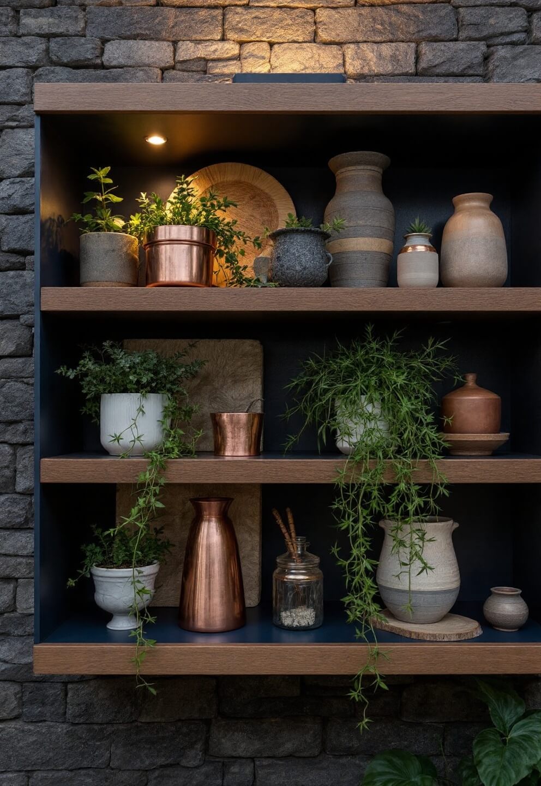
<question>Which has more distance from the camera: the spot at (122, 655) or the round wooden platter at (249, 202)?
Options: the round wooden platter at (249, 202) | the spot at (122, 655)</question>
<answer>the round wooden platter at (249, 202)</answer>
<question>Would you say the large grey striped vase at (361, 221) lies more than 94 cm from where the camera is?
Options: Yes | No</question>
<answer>Yes</answer>
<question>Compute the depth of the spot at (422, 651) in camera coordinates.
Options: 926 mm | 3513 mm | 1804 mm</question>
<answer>1804 mm</answer>
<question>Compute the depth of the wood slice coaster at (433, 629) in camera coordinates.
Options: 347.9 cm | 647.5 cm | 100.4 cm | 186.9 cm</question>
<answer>186.9 cm</answer>
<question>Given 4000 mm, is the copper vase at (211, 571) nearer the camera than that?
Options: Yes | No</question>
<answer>Yes</answer>
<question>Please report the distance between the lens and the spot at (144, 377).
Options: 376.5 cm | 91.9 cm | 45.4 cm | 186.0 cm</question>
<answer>186.0 cm</answer>
